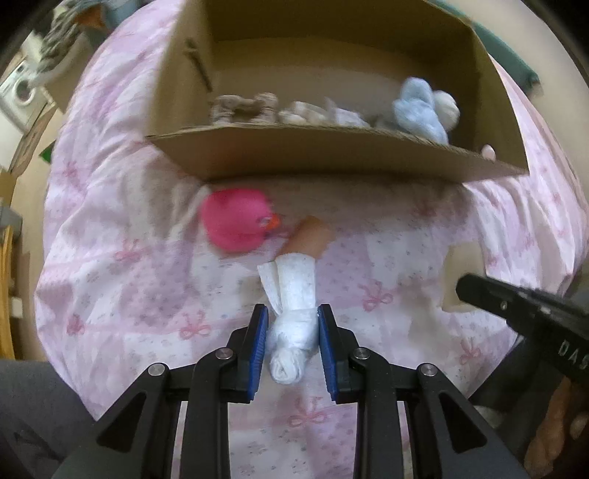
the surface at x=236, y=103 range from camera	164 millimeters.
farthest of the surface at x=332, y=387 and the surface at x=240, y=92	The surface at x=240, y=92.
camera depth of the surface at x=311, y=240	156 millimeters.
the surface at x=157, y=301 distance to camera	140 millimeters.
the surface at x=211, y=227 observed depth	137 millimeters.
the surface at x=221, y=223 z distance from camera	132 millimeters.
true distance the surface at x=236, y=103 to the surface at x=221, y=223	117 millimeters.
